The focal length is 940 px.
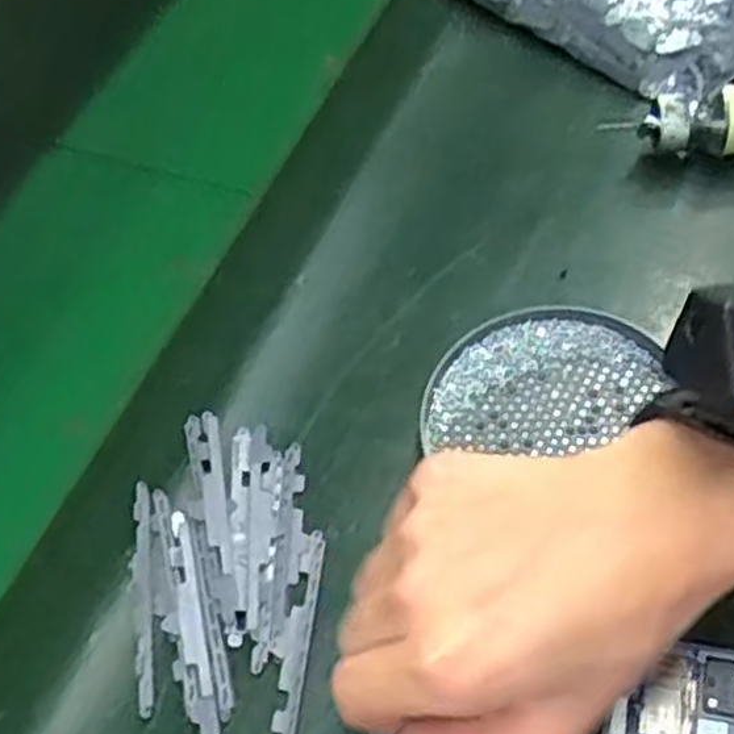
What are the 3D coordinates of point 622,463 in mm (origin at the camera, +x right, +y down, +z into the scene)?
(80, 30, 284)

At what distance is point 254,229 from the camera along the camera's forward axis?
47.5 cm

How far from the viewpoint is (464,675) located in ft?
0.82

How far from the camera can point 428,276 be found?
0.45m

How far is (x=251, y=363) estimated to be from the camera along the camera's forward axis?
432mm

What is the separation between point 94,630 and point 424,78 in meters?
0.33

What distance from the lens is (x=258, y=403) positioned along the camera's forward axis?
420 millimetres

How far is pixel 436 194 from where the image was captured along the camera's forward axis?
479 mm

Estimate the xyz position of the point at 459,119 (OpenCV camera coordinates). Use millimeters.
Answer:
(50, -128, 500)

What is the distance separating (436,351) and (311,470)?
81mm

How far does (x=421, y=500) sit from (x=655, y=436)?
77 millimetres

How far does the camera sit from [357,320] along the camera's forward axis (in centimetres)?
44.5

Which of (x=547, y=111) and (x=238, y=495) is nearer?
(x=238, y=495)

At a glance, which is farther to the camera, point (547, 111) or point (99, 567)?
point (547, 111)

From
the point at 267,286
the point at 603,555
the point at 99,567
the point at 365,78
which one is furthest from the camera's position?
the point at 365,78

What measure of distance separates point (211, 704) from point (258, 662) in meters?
0.02

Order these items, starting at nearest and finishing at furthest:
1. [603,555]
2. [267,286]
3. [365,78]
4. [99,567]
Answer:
[603,555] → [99,567] → [267,286] → [365,78]

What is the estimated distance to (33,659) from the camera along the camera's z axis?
375 millimetres

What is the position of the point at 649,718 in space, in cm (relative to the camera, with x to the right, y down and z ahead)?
(9.7, 12.1, 30.5)

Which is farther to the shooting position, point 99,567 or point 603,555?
point 99,567

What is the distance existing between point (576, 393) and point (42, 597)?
0.773 ft

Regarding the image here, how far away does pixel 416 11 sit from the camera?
55.0 centimetres

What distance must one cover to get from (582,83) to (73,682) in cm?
38.6
